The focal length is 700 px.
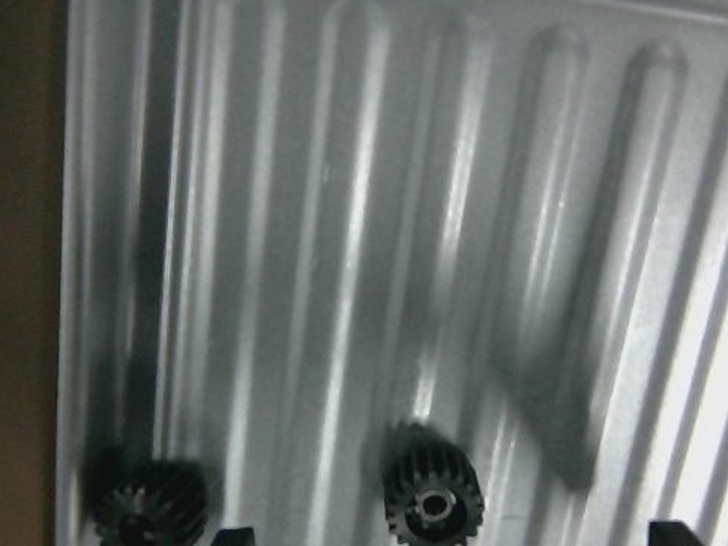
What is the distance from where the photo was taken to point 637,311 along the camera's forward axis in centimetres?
14.9

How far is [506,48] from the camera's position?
0.138 metres

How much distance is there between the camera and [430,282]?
148 millimetres

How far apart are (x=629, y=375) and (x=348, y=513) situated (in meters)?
0.071

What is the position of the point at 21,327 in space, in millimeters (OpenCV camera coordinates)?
(-74, 12, 154)

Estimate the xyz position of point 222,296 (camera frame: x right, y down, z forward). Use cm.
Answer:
(-3.0, 0.5, 15.0)

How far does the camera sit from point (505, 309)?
14.9cm

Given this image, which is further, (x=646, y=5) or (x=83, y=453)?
(x=83, y=453)

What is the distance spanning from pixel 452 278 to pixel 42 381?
93mm

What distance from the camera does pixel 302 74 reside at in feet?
0.459

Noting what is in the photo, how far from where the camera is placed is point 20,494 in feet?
0.533

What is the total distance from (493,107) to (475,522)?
87 mm

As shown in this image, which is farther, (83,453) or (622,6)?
(83,453)

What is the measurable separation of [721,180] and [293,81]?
0.090m

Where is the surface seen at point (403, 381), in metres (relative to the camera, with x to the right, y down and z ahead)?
(0.009, 0.024, 0.153)

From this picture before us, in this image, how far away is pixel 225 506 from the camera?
0.161 meters

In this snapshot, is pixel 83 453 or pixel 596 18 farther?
pixel 83 453

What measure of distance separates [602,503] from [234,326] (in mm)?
94

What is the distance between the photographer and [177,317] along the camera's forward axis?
5.95 inches

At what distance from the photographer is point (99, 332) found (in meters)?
0.152

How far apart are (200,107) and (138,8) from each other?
21mm
